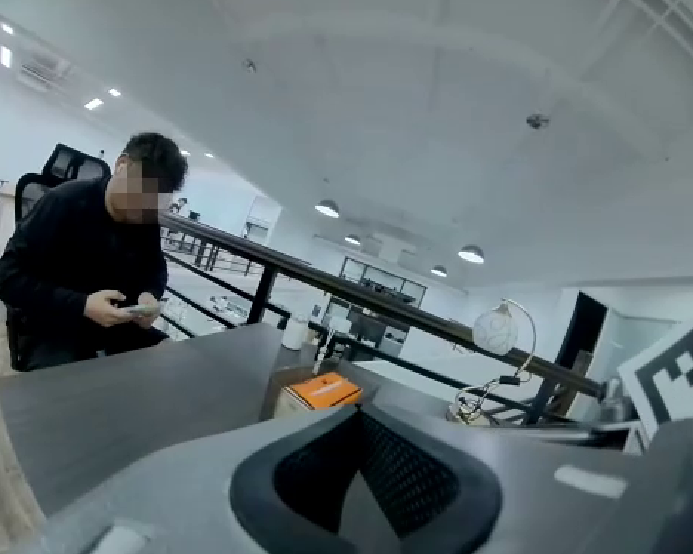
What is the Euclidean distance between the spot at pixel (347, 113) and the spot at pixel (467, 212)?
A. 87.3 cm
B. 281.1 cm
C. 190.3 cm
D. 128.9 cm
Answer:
B
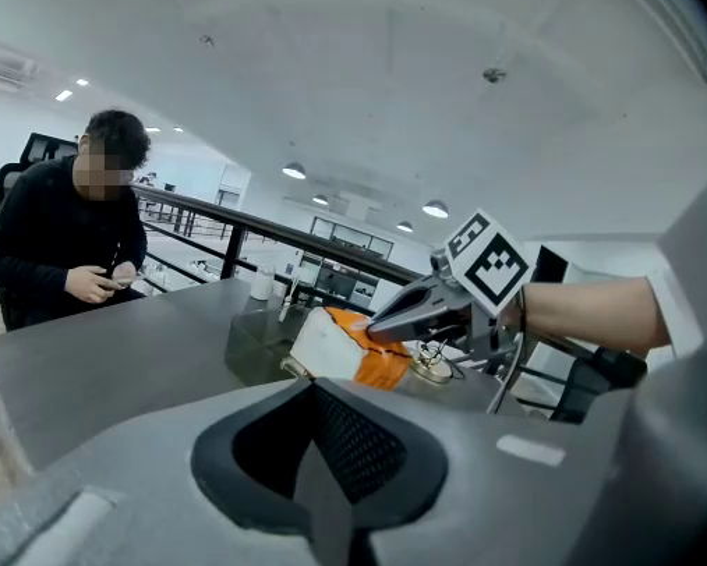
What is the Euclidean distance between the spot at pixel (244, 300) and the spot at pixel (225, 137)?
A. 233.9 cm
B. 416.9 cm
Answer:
B
